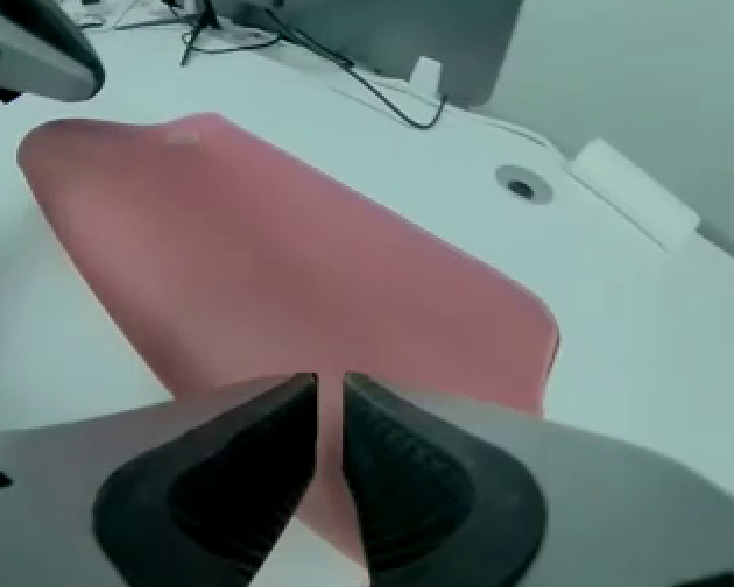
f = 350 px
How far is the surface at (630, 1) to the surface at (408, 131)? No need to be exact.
~48 centimetres

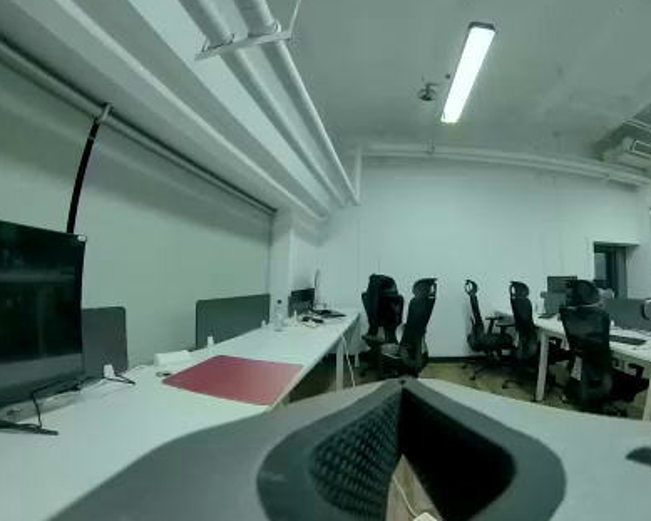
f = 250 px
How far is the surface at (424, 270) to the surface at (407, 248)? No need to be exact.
~37 centimetres

